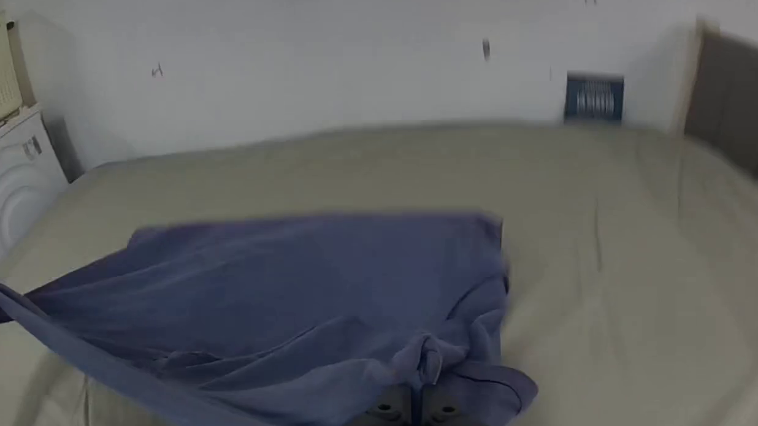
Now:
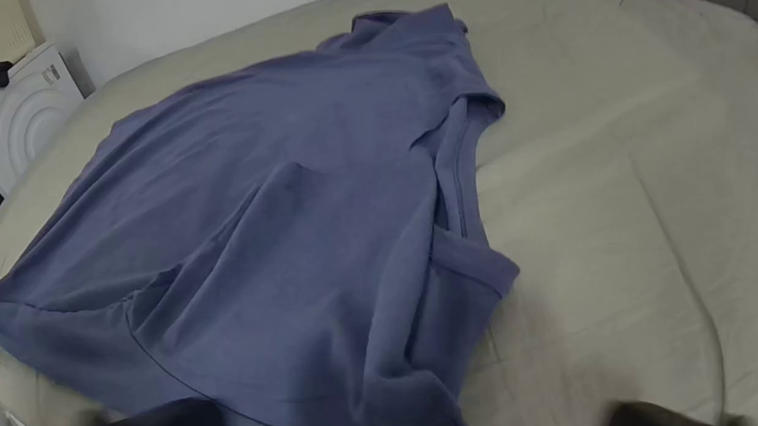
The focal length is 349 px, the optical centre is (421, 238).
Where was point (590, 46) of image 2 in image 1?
[656, 342]
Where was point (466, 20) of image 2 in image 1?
[499, 260]
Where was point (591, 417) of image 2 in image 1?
out of view
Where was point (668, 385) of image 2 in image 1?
out of view
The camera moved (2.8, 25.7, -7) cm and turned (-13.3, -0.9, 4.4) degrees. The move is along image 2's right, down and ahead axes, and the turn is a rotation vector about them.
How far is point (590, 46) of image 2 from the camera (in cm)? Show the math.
Match in image 1: (656, 342)
Lens distortion: too large to triangulate
Depth ≈ 36.1 cm
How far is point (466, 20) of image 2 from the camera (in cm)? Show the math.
Match in image 1: (499, 260)
Lens distortion: too large to triangulate
Depth ≈ 46.0 cm
